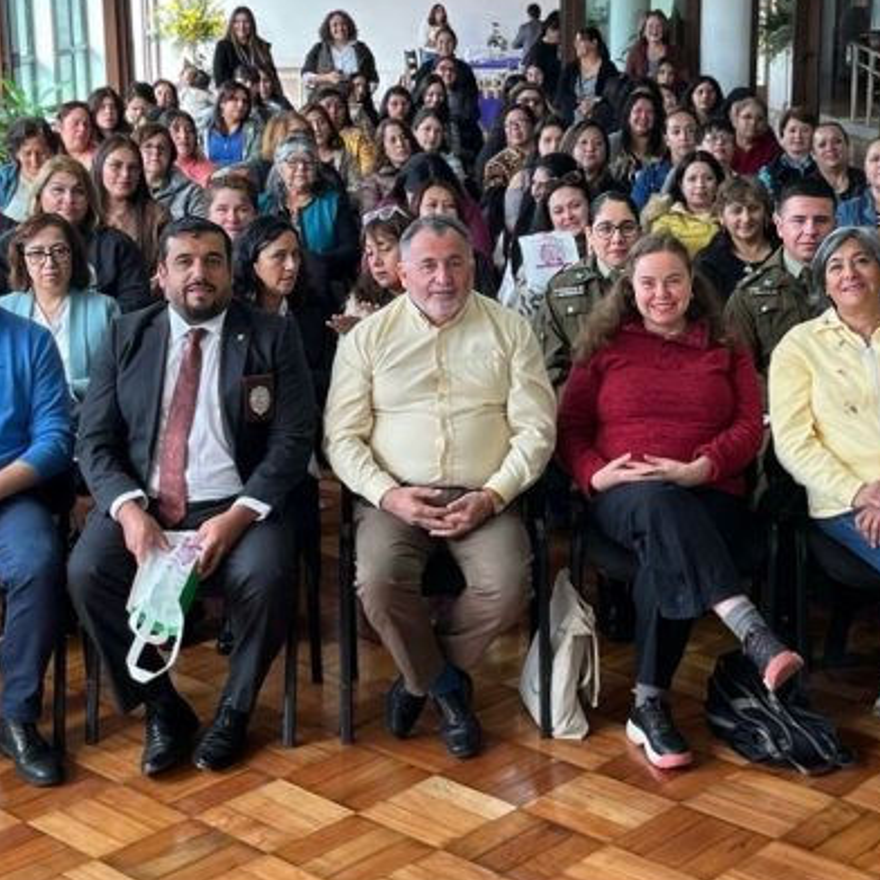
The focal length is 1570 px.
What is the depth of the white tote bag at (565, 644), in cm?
363.1
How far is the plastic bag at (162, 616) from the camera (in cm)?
338.9
